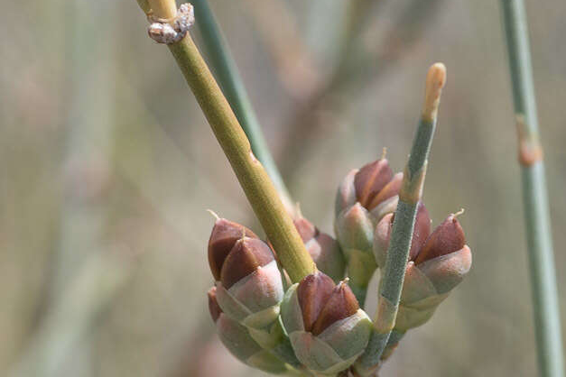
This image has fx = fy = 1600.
### What would a ruler say the cone cluster at (336, 283) is, lengthwise? Reply in plain English.
The estimate for the length of the cone cluster at (336, 283) is 1.6 cm.

### how far between the seed cone at (247, 289) and the curved stem at (403, 223)
Reply in plain English.
The Euclidean distance from the seed cone at (247, 289) to the curved stem at (403, 223) measures 1.1 cm.

### Estimate the distance between the camera and the cone cluster at (336, 283). Reply in plain English.
The range from the camera to the cone cluster at (336, 283) is 10.1 cm.

